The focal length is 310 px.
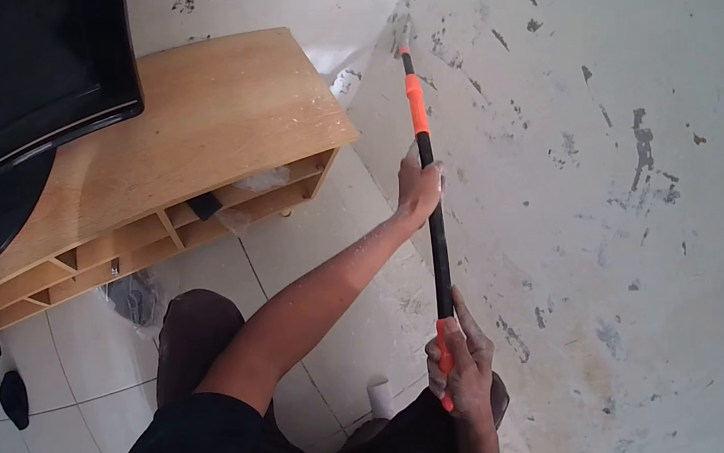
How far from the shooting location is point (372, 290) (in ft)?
2.626

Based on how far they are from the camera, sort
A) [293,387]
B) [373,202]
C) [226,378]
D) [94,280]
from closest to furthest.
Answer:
[226,378] → [94,280] → [293,387] → [373,202]

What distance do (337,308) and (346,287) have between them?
27mm

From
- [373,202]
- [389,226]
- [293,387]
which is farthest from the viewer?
[373,202]

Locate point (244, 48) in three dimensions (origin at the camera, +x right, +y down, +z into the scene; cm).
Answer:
(-20.9, -31.4, 45.8)

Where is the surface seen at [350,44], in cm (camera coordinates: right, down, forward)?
(-2.5, -43.2, 65.0)

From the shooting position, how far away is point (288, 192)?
25.77 inches

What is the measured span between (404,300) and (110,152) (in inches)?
29.47

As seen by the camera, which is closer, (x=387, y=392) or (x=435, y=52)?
(x=435, y=52)

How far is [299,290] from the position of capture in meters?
0.334

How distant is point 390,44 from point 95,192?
2.260 ft

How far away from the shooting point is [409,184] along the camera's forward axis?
0.435m

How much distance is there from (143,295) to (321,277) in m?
0.445

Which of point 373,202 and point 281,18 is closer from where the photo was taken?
point 281,18

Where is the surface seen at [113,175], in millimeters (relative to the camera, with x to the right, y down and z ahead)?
(-329, -59, 310)

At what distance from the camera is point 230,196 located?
18.42 inches

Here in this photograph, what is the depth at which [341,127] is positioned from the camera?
46.0 cm

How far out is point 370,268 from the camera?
37.6 cm

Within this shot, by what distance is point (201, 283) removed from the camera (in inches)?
23.86

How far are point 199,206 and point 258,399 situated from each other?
32.9 centimetres

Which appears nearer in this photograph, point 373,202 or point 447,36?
point 447,36

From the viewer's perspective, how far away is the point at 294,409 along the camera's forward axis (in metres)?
0.628

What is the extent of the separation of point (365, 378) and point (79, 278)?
27.08 inches
